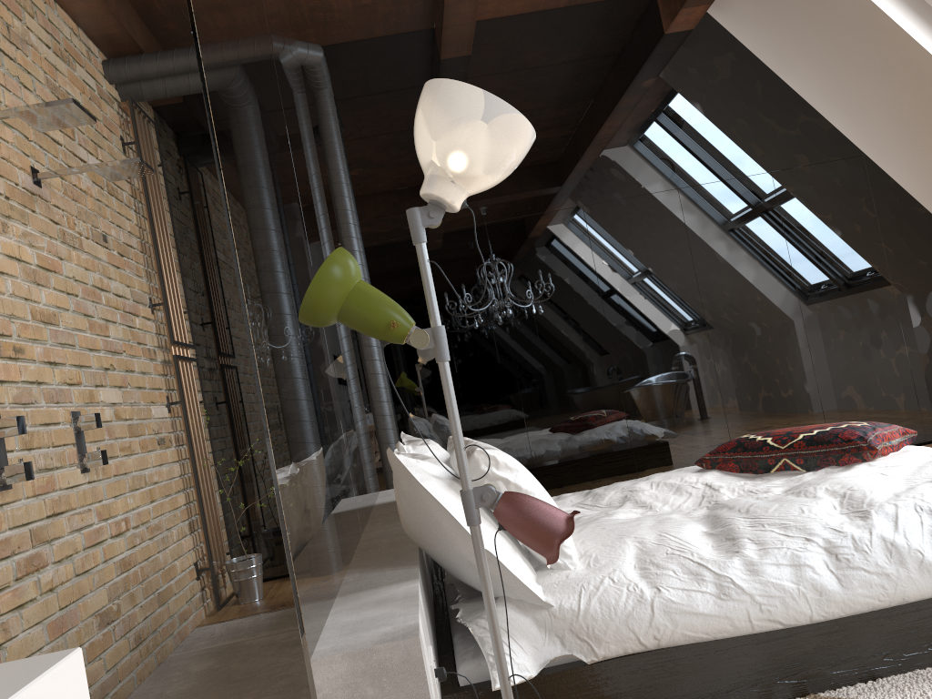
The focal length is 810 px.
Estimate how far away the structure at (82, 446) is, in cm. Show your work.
Endpoints: (78, 410), (87, 472)
Real size ≈ 24.8 cm
Size in pixels = √((87 - 78)² + (472 - 410)²) = 63 px
Distance = focal length · real size / size in pixels = 810 · 24.8 / 63 = 318.9 cm
